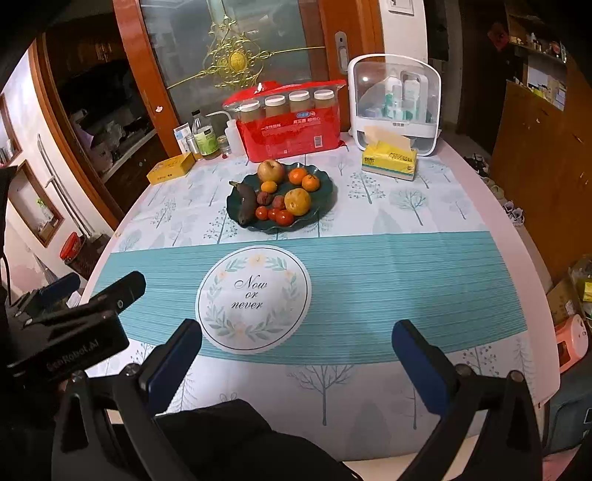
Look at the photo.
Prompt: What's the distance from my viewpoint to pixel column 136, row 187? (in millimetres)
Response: approximately 1341 mm

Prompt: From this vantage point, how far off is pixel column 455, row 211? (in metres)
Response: approximately 0.407 m

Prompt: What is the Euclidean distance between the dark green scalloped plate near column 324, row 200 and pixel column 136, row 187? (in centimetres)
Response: approximately 160.1 cm

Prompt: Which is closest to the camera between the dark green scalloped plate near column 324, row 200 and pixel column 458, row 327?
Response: pixel column 458, row 327

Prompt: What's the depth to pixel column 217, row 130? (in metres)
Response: approximately 0.700 m

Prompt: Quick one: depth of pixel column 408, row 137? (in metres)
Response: approximately 0.504 m

